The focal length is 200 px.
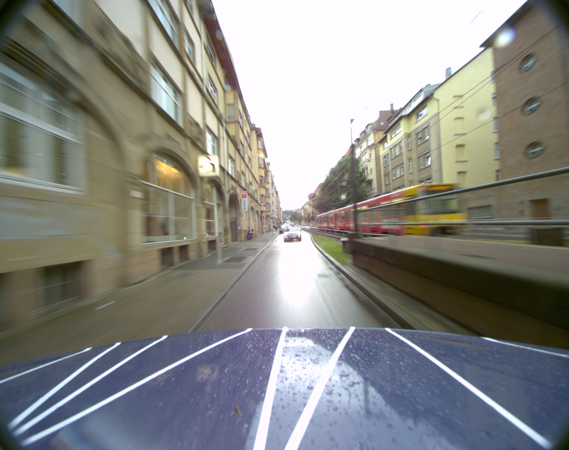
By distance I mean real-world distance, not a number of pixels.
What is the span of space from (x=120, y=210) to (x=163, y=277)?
2.53 metres

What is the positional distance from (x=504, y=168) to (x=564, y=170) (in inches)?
151

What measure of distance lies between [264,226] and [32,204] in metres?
35.1

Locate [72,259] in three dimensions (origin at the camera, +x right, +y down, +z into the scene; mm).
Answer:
(-4244, 638, 3977)

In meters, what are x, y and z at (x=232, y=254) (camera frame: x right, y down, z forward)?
(-2.95, 1.53, 11.13)

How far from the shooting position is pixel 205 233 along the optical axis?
999 cm

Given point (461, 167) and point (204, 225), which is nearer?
point (204, 225)

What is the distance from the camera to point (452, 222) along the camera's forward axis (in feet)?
33.0

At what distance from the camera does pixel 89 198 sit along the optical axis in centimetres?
436

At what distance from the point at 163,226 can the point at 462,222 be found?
46.7 ft

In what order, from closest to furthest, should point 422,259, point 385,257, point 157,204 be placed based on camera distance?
point 422,259
point 385,257
point 157,204

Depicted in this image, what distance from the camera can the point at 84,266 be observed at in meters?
4.21

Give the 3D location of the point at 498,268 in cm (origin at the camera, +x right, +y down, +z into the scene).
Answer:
(299, 58, 281)

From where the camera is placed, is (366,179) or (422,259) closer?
(422,259)

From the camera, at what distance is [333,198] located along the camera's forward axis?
139 ft

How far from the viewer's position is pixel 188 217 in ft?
31.1

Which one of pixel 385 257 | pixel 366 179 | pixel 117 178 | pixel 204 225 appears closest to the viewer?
pixel 385 257

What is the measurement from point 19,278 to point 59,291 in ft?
2.62

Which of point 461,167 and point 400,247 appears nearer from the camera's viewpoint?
point 400,247

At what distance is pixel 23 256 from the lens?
324cm

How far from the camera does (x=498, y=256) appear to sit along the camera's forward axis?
3.58 m

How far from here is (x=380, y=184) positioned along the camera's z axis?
41.2 meters

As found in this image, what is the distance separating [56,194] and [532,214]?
26.1 meters
